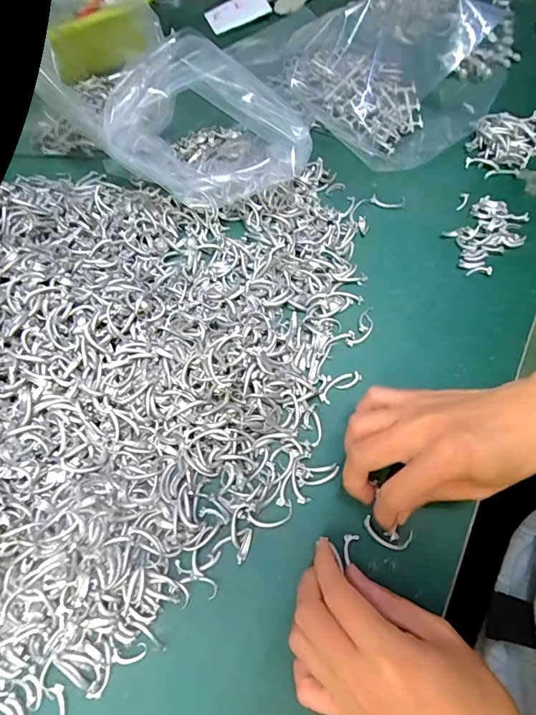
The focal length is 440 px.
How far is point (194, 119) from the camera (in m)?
0.330
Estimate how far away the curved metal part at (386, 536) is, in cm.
28.3
